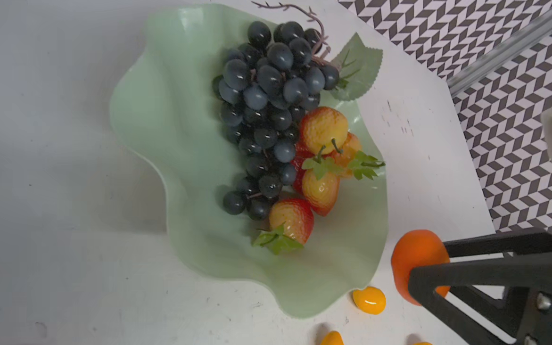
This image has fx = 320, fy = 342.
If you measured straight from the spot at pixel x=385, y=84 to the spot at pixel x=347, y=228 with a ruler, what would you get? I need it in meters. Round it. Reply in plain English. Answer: The direct distance between the spot at pixel x=385, y=84 and the spot at pixel x=347, y=228 works out to 0.33 m.
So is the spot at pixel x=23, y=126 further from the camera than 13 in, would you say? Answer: No.
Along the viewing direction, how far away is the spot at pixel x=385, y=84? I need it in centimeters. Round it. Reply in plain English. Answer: Along the camera's viewing axis, the spot at pixel x=385, y=84 is 52 cm out.
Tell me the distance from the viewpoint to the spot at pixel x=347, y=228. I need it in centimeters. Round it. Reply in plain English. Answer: The depth of the spot at pixel x=347, y=228 is 27 cm.
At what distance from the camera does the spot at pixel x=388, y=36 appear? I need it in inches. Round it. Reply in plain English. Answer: Along the camera's viewing axis, the spot at pixel x=388, y=36 is 24 in out.
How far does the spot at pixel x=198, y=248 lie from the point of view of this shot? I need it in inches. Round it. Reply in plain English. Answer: From the lens, the spot at pixel x=198, y=248 is about 8 in away.
